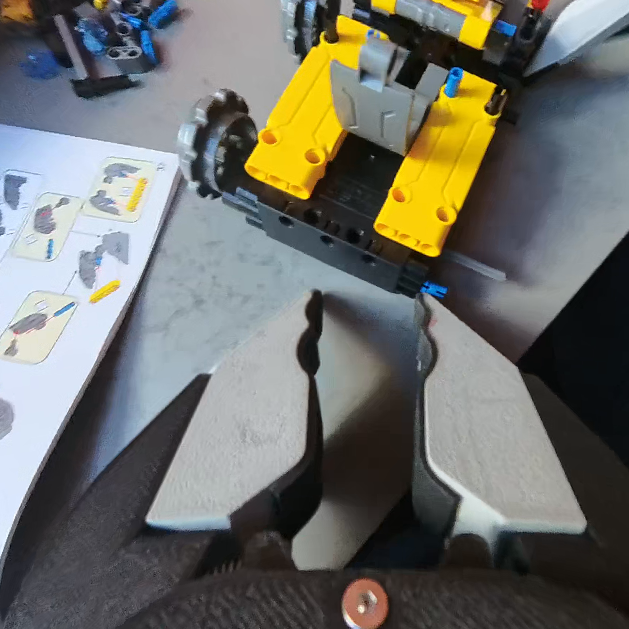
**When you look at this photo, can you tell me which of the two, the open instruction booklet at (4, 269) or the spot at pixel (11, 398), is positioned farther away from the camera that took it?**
open instruction booklet at (4, 269)

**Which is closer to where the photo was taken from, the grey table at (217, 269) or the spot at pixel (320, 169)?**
spot at pixel (320, 169)

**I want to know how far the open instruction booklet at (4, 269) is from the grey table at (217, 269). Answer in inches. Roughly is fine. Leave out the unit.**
3

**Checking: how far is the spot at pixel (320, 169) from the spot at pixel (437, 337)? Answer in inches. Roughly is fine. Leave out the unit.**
3

